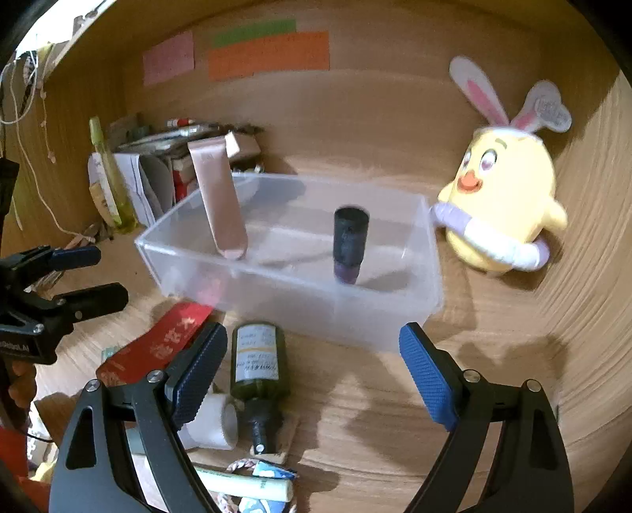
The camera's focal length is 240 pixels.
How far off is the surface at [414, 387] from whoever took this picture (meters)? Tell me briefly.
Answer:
Relative to the camera, the surface at [414, 387] sits at a depth of 0.163 m.
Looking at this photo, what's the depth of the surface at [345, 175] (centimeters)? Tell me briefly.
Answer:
The distance between the lens and the surface at [345, 175] is 36.9 cm.
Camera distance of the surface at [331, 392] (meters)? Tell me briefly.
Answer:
The distance between the lens and the surface at [331, 392] is 0.166 m.
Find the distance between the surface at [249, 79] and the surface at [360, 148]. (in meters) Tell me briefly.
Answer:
distance from the surface at [249, 79] to the surface at [360, 148] is roughly 0.212 m
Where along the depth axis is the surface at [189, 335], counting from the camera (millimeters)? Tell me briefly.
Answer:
The range from the camera to the surface at [189, 335] is 184 mm.
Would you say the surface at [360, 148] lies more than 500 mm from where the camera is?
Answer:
no
